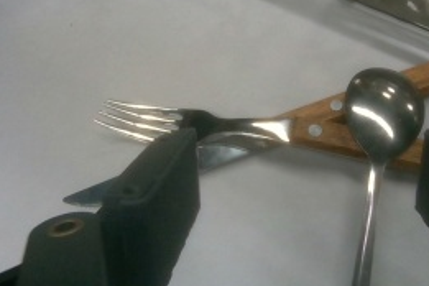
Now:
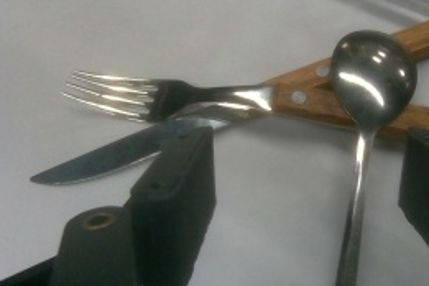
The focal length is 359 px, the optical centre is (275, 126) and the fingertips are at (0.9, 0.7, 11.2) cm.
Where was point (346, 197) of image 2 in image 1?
[359, 223]
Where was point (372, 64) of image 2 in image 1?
[382, 99]
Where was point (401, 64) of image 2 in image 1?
[410, 100]
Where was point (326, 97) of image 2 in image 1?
[340, 131]
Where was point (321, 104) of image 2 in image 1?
[335, 137]
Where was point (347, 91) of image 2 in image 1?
[360, 124]
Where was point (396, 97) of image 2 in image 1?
[405, 131]
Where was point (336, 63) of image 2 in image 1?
[349, 97]
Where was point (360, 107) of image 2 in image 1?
[372, 140]
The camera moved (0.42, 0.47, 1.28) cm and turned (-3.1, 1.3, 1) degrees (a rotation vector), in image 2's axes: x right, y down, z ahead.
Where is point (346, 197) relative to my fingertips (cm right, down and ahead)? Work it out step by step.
Same point in image 1: (359, 223)
Lens distortion: small
With the camera's turn undone = (359, 223) rotated by (3.1, -1.3, -1) degrees = (351, 201)
Shift in x = 351 − 346 = 5 px, too small to triangulate
Depth by eye ≈ 14.7 cm
Right of the camera = (x − centre x) × depth ÷ focal length = (346 − 275) × 14.7 ÷ 359 = 2.9 cm
Down from the camera = (y − centre y) × depth ÷ focal length = (197 − 126) × 14.7 ÷ 359 = 2.9 cm
From the fingertips = (right, down, depth) − fingertips = (2.9, 2.9, 14.7) − (0.9, 0.7, 11.2) = (2.0, 2.2, 3.5) cm
Between the fingers? no
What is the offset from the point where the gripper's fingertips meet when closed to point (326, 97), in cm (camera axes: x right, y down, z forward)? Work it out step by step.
Same point in image 1: (340, 131)
Lens distortion: small, but the shift is too small to rely on once the turn is undone
Depth by eye ≈ 14.6 cm
Right of the camera = (x − centre x) × depth ÷ focal length = (326 − 275) × 14.6 ÷ 359 = 2.1 cm
Down from the camera = (y − centre y) × depth ÷ focal length = (97 − 126) × 14.6 ÷ 359 = -1.2 cm
From the fingertips = (right, down, depth) − fingertips = (2.1, -1.2, 14.6) − (0.9, 0.7, 11.2) = (1.2, -1.9, 3.4) cm
Between the fingers? no
